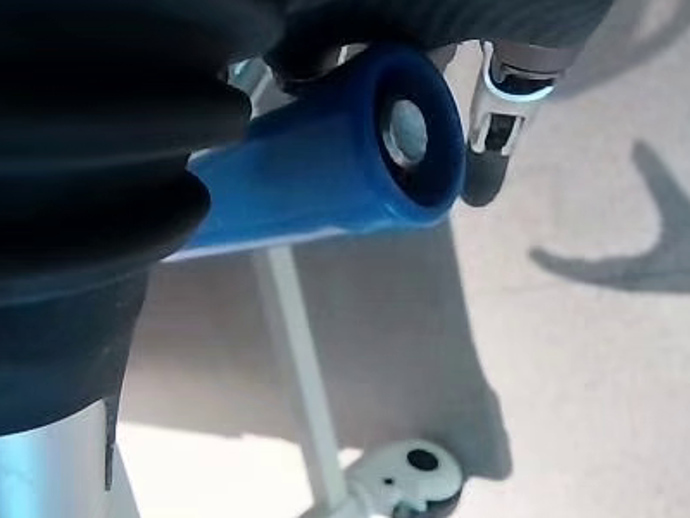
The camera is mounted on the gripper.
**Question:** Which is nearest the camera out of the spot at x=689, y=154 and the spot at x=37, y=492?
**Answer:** the spot at x=37, y=492

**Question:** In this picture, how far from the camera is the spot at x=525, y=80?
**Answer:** 13.4 cm

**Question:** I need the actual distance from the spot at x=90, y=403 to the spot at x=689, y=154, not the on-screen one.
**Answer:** 55.5 cm

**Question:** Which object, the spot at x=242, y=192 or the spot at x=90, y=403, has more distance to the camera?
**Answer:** the spot at x=242, y=192

